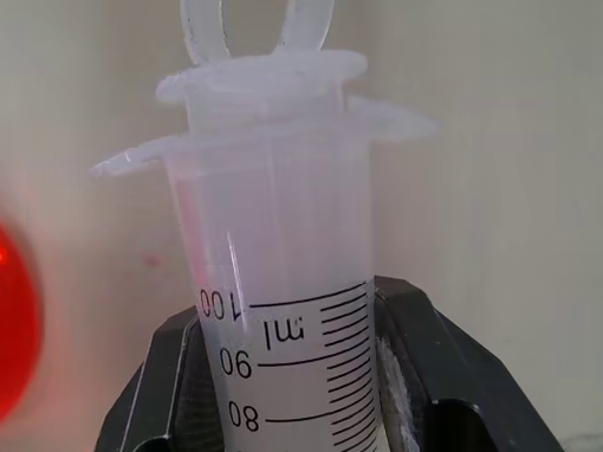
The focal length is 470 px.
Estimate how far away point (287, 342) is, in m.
0.074
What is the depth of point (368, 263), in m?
0.077
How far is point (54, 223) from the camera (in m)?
0.118
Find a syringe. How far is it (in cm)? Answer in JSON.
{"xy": [270, 166], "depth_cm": 7.0}
